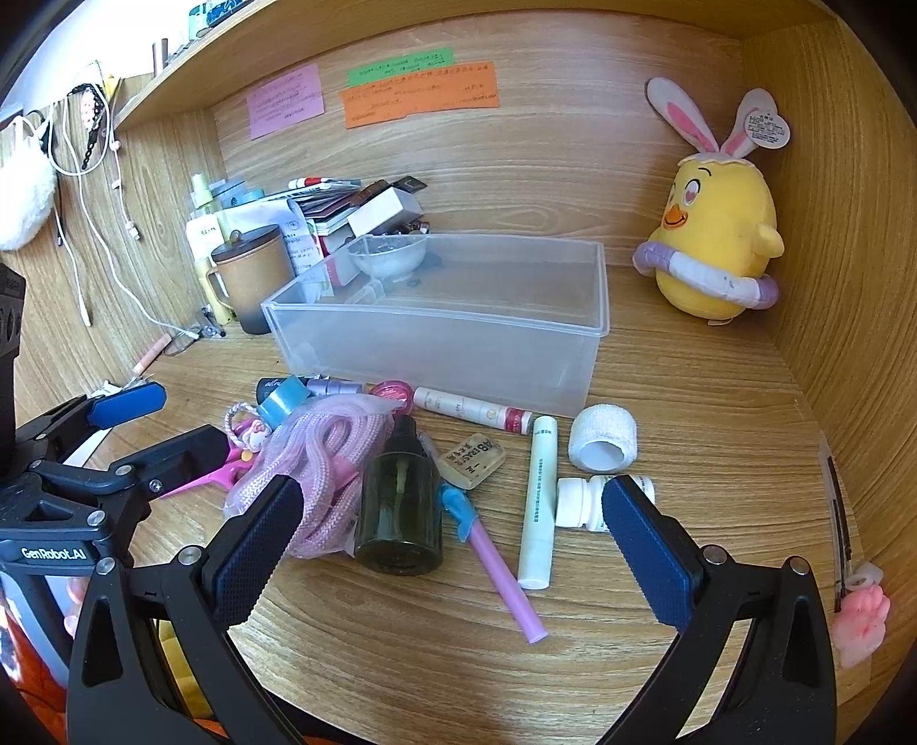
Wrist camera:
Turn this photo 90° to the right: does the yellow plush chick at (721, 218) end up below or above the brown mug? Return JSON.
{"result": "below"}
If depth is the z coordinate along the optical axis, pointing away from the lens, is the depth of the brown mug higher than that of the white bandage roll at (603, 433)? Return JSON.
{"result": "yes"}
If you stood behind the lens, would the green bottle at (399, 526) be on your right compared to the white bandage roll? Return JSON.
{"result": "no"}
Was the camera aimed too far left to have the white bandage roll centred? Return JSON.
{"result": "yes"}
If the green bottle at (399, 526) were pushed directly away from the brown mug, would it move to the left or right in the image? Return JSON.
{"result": "right"}
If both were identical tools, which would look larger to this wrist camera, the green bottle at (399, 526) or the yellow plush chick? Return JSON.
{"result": "the green bottle"}
